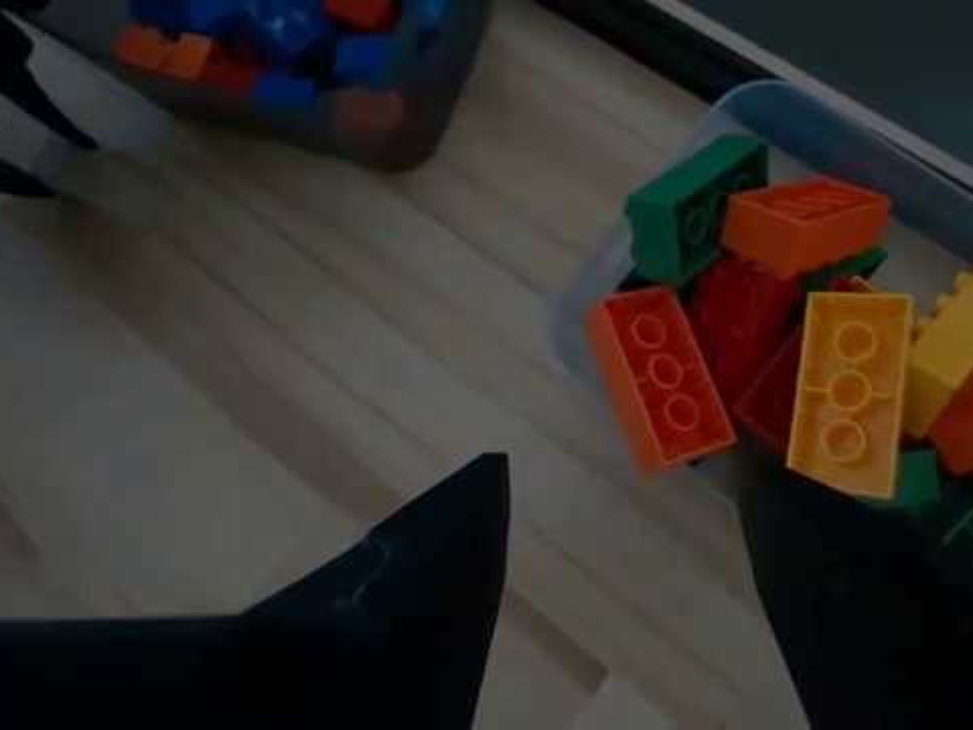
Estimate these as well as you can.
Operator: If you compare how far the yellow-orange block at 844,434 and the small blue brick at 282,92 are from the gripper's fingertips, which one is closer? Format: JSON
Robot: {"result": "yellow-orange block"}
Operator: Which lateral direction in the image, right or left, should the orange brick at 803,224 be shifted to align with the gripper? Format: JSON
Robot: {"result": "left"}
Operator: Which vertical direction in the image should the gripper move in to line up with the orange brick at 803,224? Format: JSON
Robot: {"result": "up"}
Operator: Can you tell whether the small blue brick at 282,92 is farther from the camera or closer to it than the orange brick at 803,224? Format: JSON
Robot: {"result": "farther"}
